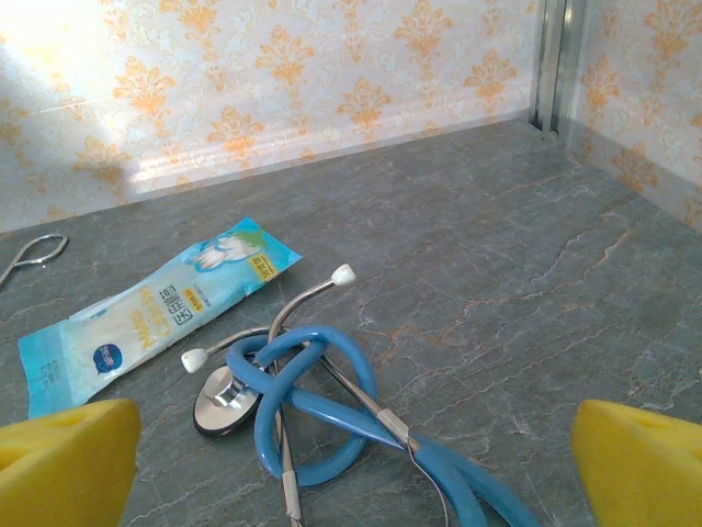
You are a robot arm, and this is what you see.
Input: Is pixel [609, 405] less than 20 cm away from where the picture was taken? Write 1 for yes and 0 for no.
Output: 1
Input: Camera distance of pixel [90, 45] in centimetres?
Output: approx. 39.2 cm
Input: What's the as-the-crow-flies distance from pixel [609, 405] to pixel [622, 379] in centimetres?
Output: approx. 14.1 cm
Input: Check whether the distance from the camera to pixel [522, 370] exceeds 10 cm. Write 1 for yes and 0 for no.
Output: 1
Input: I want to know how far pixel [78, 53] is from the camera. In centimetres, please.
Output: approx. 39.3 cm
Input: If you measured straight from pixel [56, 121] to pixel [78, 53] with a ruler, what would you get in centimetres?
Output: approx. 7.2 cm
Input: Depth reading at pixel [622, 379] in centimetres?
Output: approx. 20.0 cm
